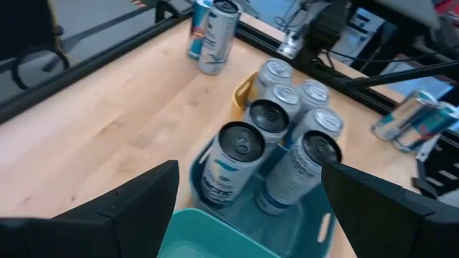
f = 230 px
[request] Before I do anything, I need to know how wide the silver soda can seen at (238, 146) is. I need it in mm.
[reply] Roughly 52 mm.
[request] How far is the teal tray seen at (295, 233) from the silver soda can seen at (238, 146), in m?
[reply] Roughly 0.210 m.
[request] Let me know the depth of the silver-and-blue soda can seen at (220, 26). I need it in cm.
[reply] Roughly 46.4 cm.
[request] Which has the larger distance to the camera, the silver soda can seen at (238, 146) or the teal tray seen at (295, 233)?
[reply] The teal tray.
